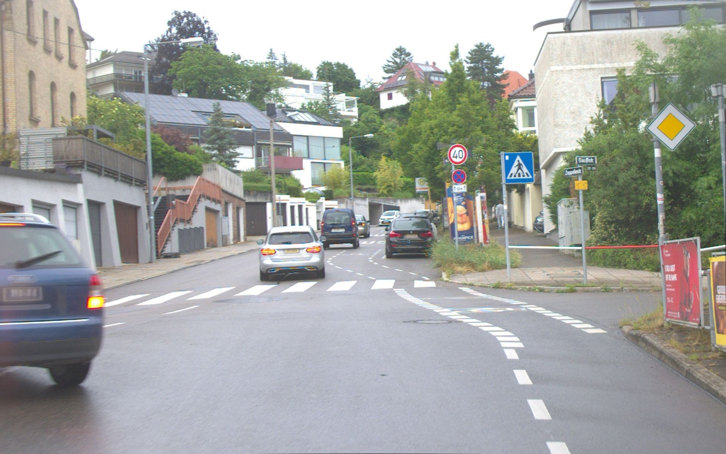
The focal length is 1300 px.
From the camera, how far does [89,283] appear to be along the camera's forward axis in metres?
9.79

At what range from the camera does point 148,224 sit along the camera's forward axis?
2014 inches

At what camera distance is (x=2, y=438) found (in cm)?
888

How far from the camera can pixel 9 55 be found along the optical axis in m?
51.8

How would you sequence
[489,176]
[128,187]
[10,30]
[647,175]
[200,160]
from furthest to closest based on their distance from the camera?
[200,160], [10,30], [128,187], [489,176], [647,175]

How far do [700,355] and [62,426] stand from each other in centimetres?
660

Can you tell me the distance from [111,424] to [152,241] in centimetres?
4254

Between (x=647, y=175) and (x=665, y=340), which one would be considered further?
(x=647, y=175)

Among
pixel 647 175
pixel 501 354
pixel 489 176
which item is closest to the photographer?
pixel 501 354

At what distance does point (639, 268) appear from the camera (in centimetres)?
3315

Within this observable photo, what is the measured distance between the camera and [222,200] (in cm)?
6645

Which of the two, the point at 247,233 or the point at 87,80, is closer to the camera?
the point at 87,80

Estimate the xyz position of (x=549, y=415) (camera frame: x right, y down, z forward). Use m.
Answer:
(1.42, 1.44, 9.72)

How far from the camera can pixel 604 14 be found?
48.0 meters

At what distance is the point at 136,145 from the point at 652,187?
2287 cm

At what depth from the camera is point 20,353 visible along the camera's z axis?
9403 millimetres

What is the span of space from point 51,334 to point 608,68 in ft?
126

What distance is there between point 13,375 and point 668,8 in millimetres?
41240

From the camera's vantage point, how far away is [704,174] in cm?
3454

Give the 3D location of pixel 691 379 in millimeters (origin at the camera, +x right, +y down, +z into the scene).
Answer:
(3049, 1440, 11963)

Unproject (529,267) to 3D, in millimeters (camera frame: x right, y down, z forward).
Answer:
(4576, 1210, 35154)

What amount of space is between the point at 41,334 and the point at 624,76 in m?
38.7
